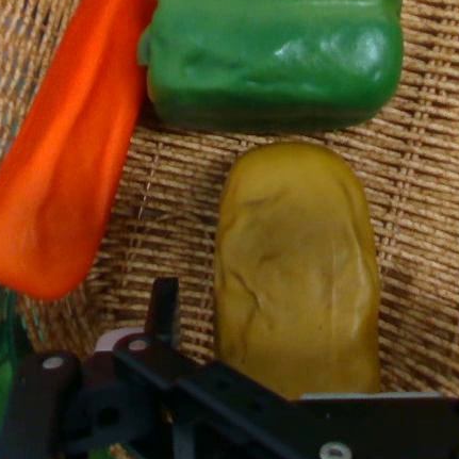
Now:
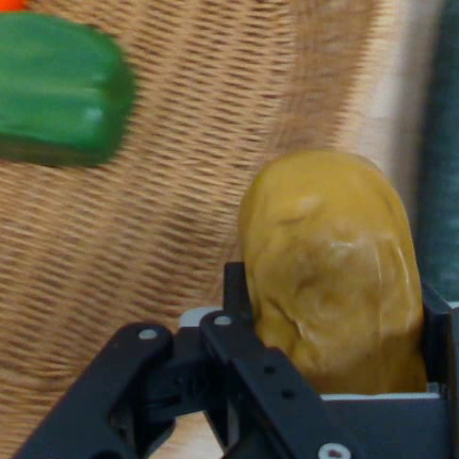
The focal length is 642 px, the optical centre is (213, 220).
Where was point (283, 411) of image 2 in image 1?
on the gripper
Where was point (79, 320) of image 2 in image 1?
hidden
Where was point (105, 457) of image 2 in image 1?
on the gripper
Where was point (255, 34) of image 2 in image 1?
out of view
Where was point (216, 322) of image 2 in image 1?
on the gripper
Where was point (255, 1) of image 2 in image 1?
out of view
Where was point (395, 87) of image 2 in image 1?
out of view
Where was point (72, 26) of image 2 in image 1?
out of view
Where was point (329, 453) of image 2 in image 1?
on the gripper
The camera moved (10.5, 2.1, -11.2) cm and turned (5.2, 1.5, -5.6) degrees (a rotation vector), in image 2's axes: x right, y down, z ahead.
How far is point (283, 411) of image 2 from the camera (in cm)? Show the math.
Match in image 1: it moves with the camera, so can't triangulate
Estimated depth ≈ 10.3 cm
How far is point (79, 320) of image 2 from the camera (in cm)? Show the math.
Match in image 1: hidden, so can't triangulate
Estimated depth ≈ 33.7 cm
